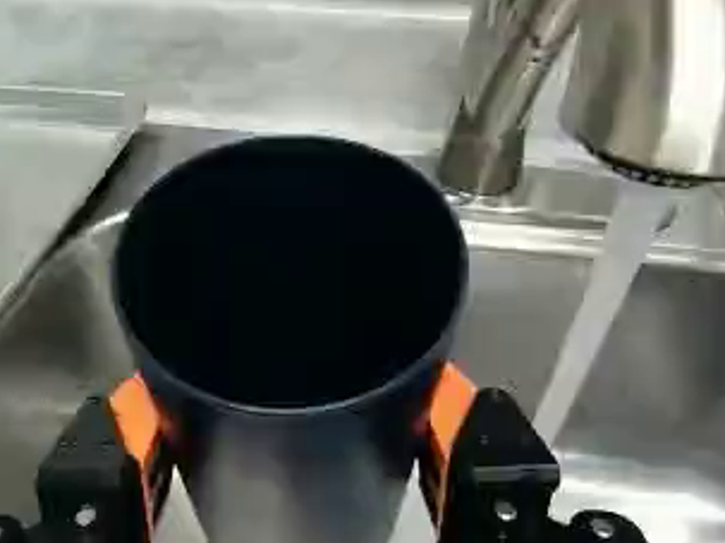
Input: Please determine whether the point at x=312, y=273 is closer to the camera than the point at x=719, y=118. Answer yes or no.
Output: no
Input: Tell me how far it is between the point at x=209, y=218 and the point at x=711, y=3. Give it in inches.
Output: 5.3 inches
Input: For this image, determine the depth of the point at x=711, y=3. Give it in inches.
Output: 5.7 inches
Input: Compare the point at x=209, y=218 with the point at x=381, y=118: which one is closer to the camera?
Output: the point at x=209, y=218
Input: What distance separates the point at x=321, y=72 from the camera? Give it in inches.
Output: 17.6 inches
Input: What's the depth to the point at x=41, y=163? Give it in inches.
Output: 16.0 inches
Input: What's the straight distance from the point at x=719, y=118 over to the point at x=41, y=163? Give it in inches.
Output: 16.6 inches
